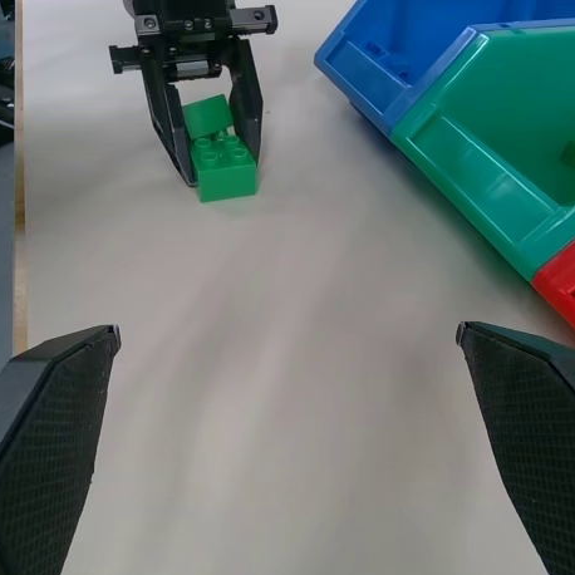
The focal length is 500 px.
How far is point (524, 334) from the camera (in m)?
0.088
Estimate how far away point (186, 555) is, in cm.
14.2
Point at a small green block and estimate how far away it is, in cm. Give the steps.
Location: (209, 118)
Edges: (185, 124), (228, 110)
Apparent size = sqrt((228 - 185)**2 + (124 - 110)**2) = 45 px
True size ~ 2.6 cm
Distance from the camera = focal length * true size / apparent size = 500 * 2.6 / 45 = 28.9 cm
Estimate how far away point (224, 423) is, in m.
0.174
